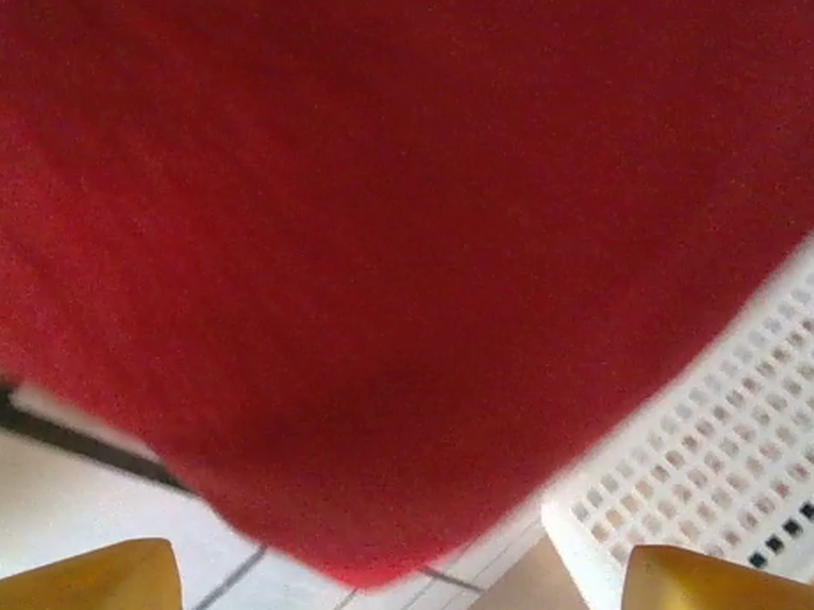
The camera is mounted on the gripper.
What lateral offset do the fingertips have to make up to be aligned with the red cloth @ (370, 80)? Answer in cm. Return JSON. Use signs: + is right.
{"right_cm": -0.4}
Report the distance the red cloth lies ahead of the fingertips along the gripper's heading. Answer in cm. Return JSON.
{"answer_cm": 1.7}
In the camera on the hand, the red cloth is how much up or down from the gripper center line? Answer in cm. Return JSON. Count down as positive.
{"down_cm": -6.1}
